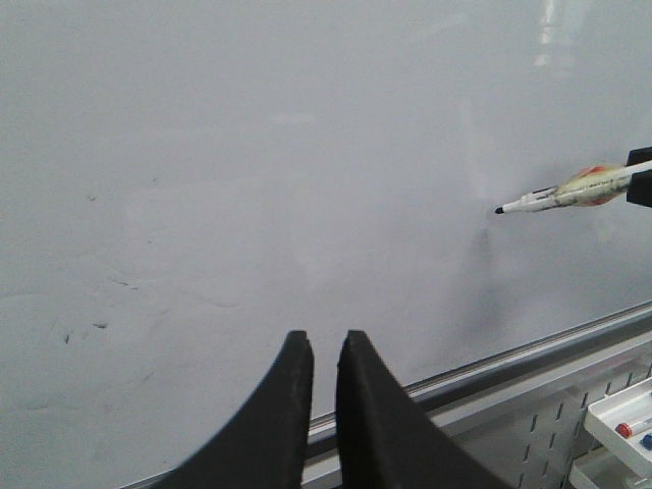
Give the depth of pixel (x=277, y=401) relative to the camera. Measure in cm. 8cm
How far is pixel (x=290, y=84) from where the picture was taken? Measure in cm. 28cm
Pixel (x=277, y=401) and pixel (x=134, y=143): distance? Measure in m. 0.20m
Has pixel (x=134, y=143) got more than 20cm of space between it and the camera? yes
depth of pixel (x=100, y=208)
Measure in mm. 255mm
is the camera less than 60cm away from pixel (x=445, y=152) yes
